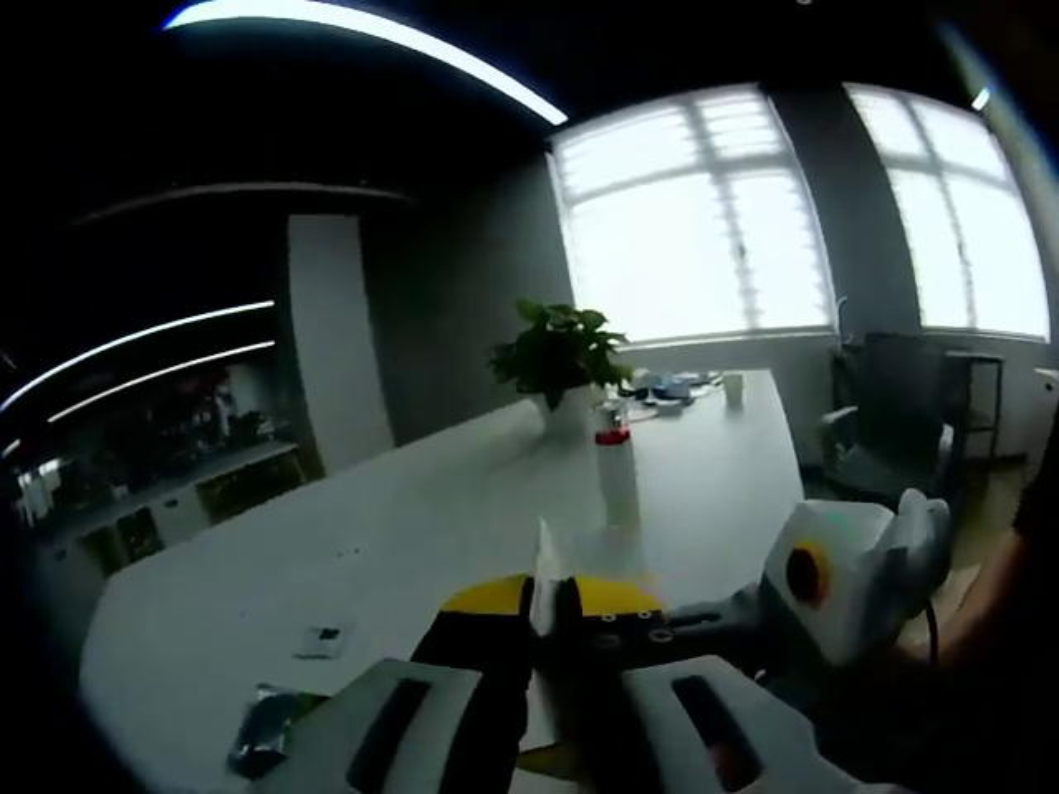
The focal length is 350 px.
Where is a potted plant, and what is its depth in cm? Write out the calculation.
Position in the image: (556, 359)
Opposite edges: (519, 393), (600, 312)
Span in pixels = √((600 - 519)² + (393 - 312)²) = 115 px
Actual span ≈ 30.3 cm
Depth = focal length × actual span / span in pixels = 350 × 30.3 / 115 = 92.2 cm
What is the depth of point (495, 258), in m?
2.59
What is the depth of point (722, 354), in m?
1.94
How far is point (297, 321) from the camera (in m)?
2.12
